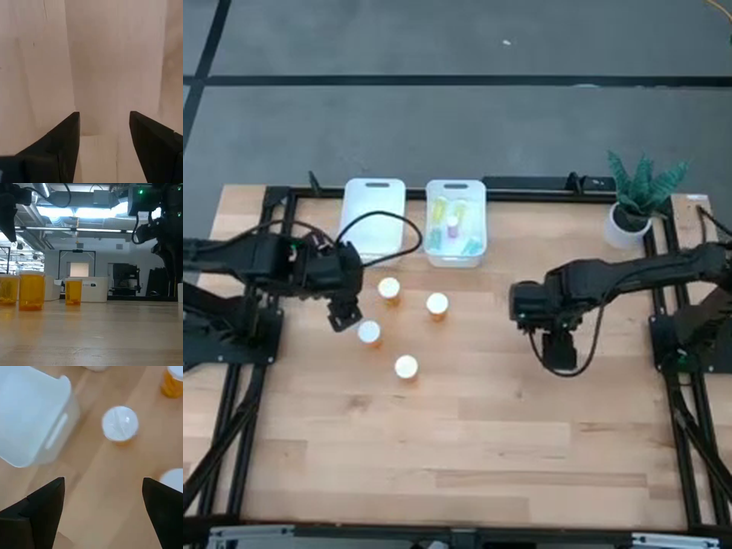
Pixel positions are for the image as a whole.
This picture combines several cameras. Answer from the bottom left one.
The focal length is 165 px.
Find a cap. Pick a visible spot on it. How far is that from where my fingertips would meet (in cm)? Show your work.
Where the fingertips would meet: at (103, 488), depth ≈ 11.0 cm
Cap: at (120, 423), depth ≈ 20.4 cm
Forward = object depth - fingertip depth = 20.4 - 11.0 = 9.4 cm
Right of the fingertips ≈ 3.0 cm
Down from the fingertips ≈ -6.3 cm
Straight-line distance = sqrt(forward^2 + right^2 + down^2) = sqrt(9.4^2 + 3.0^2 + (-6.3)^2) = 11.7 cm
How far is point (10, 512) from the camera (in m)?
0.063
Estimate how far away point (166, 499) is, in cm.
7.9
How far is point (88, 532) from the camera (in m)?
0.267
